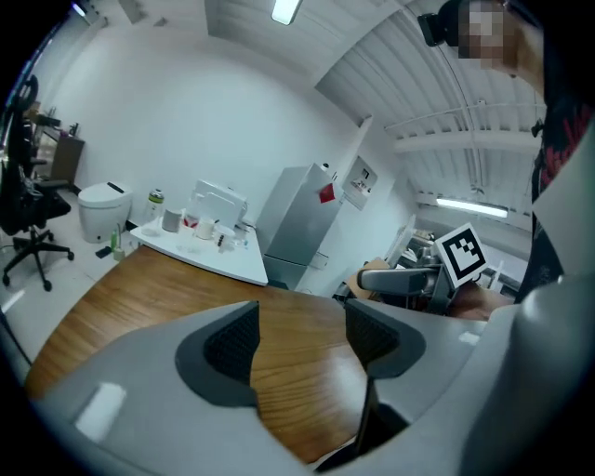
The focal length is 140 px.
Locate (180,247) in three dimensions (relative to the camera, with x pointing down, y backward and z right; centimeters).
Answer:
(4.5, -46.4, -47.3)

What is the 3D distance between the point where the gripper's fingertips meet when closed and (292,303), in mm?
549

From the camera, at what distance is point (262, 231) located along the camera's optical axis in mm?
1372

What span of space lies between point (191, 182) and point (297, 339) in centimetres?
172.1

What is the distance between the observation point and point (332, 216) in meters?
1.37

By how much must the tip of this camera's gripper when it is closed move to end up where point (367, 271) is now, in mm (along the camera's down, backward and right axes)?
(-13, -42, 72)

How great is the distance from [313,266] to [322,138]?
173.0 cm

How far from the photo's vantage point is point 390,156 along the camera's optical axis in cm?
188.8

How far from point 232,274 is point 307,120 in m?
1.90

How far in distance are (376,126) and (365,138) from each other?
13.69 inches

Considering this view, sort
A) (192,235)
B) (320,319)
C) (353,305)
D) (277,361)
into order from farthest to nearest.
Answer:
(320,319), (192,235), (277,361), (353,305)

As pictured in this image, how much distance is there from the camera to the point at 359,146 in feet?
5.39

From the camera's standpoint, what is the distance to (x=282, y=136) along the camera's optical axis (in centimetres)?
143.6

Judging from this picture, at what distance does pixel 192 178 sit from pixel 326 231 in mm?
1561

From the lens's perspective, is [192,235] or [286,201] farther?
[286,201]

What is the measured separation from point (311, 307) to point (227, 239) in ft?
1.78

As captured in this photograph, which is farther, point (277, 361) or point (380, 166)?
point (380, 166)

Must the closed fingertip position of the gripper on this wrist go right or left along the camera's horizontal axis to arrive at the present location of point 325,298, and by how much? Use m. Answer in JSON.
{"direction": "right", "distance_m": 0.154}

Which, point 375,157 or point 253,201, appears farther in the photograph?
point 375,157

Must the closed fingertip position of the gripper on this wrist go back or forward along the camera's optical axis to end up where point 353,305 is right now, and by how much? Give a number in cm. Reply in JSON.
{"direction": "back", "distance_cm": 2.7}

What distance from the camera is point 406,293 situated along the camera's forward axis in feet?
0.43

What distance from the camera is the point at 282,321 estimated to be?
46.0cm

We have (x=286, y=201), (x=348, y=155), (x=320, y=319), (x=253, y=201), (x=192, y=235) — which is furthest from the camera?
(x=348, y=155)

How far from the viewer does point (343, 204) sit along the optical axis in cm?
183.8

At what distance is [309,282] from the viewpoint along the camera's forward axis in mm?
2029

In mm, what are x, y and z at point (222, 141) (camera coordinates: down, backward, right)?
(-1033, -1245, -830)

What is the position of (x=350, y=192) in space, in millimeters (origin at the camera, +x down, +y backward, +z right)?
(-599, -1813, 712)
